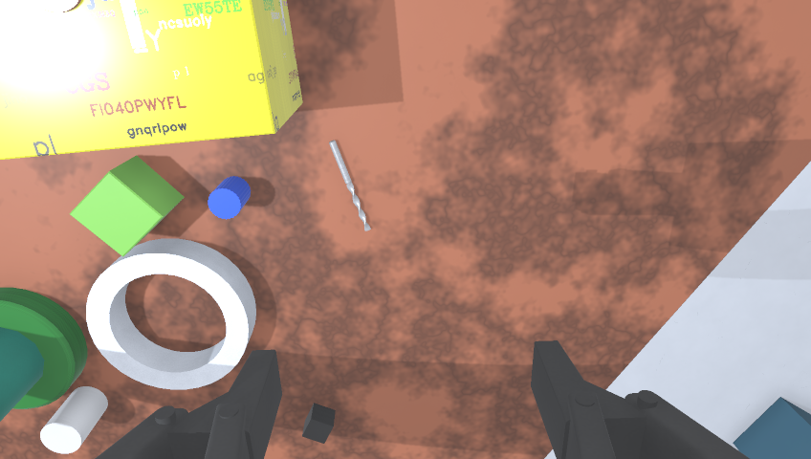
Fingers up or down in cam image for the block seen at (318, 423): Down
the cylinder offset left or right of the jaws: Left: 22.7 cm
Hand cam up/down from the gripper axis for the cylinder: Down
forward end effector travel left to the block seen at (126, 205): 16.8 cm
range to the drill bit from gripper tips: 20.7 cm
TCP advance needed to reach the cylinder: 16.7 cm
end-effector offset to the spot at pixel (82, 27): Left: 13.4 cm, then up: 8.7 cm, then forward: 11.7 cm
